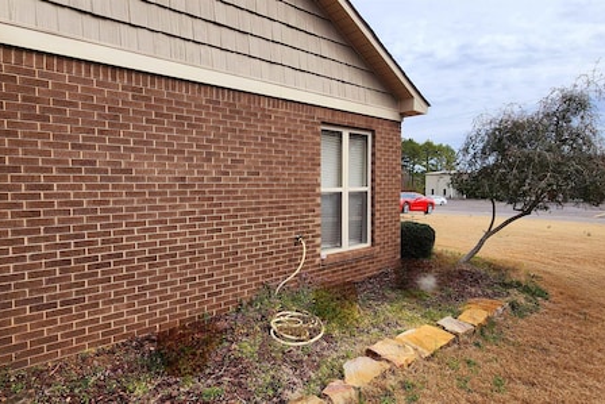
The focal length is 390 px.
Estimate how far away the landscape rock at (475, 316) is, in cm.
479.3
